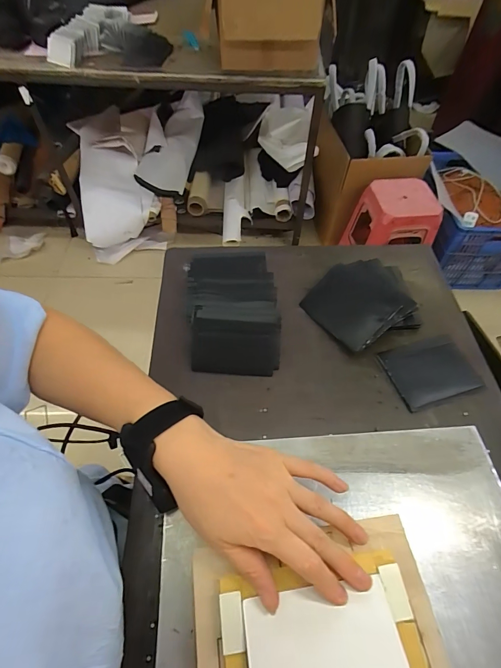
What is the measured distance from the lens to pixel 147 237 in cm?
193.3

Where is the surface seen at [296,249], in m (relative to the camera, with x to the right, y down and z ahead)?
(0.072, -0.134, 0.551)

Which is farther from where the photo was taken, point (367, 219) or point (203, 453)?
point (367, 219)

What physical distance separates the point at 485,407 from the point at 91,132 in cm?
210.0

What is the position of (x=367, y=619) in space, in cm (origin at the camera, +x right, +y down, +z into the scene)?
(8.5, 20.8, 25.3)

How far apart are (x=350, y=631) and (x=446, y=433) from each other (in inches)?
8.17

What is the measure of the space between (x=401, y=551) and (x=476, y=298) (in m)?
1.90

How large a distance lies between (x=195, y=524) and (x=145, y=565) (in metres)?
0.11

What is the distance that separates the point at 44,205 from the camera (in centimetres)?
187.4

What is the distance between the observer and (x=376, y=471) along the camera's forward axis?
34.2 centimetres

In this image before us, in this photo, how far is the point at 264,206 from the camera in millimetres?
1788

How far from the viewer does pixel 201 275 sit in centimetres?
48.2

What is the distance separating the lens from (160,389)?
1.016 ft

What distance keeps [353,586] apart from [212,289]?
0.35 m

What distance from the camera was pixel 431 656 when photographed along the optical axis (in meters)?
0.25

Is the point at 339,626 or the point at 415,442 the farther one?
the point at 415,442

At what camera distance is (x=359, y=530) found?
11.08 inches

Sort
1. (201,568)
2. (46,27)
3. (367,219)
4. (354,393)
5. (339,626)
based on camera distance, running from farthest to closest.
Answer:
(367,219)
(46,27)
(354,393)
(201,568)
(339,626)

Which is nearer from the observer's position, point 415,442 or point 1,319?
point 1,319

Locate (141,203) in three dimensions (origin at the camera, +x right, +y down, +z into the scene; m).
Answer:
(-0.550, -0.661, 1.757)

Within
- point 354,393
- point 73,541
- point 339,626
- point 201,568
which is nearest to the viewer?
point 73,541

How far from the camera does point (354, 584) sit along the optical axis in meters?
0.26

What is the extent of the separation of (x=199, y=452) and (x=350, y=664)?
0.17 metres
